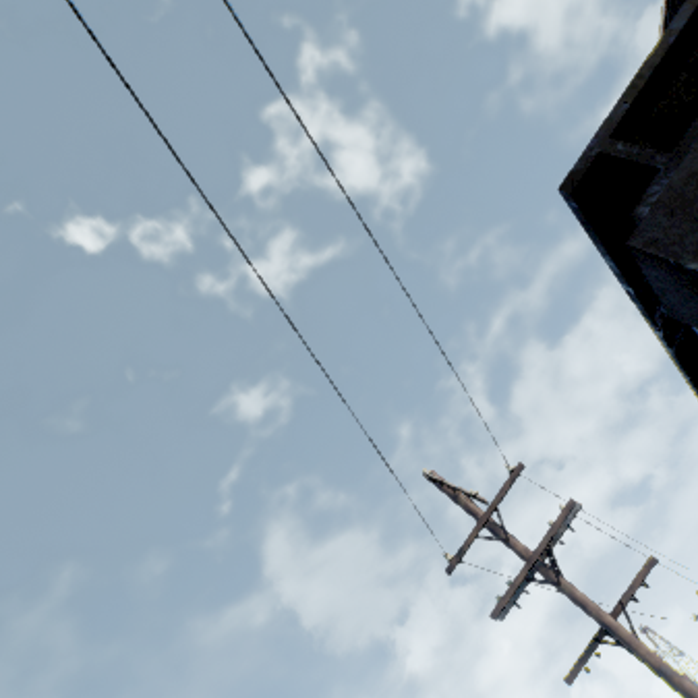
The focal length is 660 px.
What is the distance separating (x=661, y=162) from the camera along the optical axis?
1.19 meters

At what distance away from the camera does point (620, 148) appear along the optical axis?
1.25 metres

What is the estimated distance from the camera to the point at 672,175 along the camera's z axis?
117 centimetres

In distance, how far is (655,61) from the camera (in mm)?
1276

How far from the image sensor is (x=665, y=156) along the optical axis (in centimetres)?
119

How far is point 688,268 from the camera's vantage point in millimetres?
1093

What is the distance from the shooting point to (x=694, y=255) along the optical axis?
109 centimetres

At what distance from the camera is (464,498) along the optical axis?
39.2 ft

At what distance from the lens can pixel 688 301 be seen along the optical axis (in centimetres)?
124
